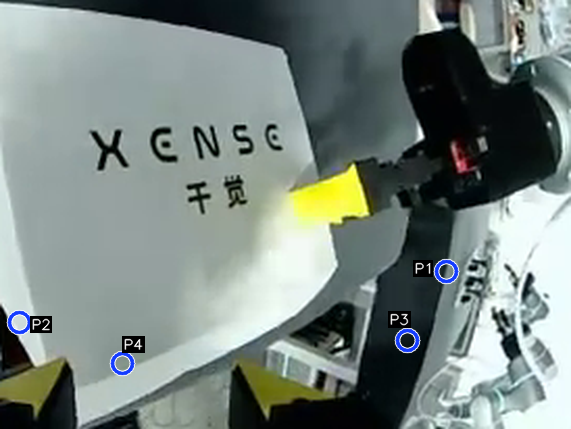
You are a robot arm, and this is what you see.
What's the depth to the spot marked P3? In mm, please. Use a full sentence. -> The distance between the lens and the spot marked P3 is 1275 millimetres.
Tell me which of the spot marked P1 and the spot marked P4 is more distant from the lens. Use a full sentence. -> Depth comparison of the spot marked P1 and the spot marked P4: the farther is the spot marked P1.
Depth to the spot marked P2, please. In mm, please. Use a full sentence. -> Measured from the camera, the spot marked P2 is 118 millimetres away.
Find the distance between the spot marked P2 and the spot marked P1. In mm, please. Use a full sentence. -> Measured in 3D, the distance from the spot marked P2 to the spot marked P1 is 1241 millimetres.
